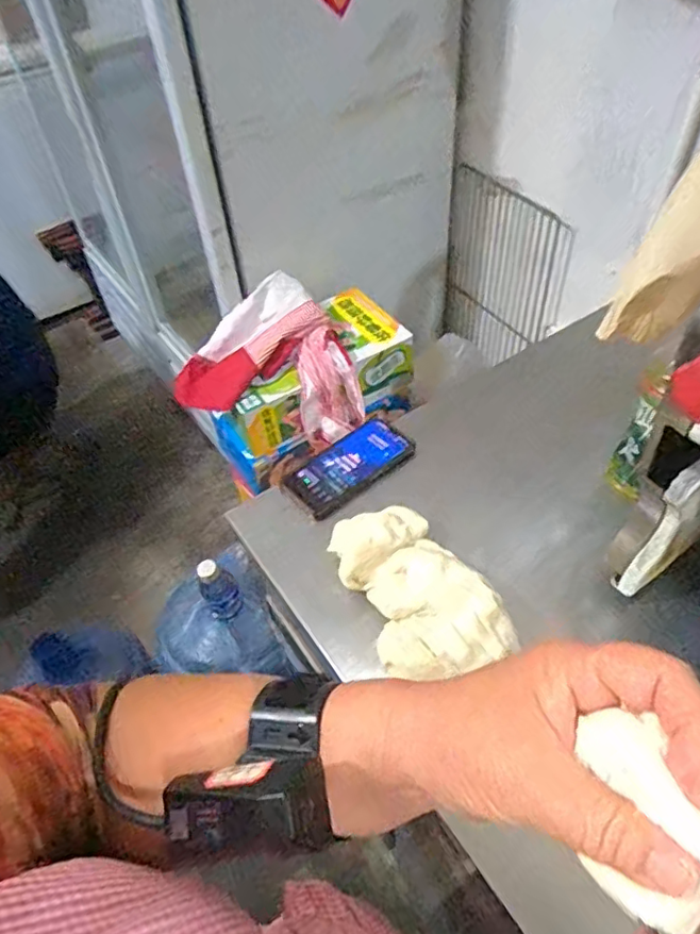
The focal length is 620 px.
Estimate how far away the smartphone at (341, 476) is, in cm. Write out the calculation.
Opposite edges: (298, 502), (400, 432)
True size parallel to the image plane: about 15.4 cm
Size in the image = sqrt((400 - 298)^2 + (502 - 432)^2) = 124 px
Distance = focal length * true size / size in the image = 620 * 15.4 / 124 = 77.0 cm
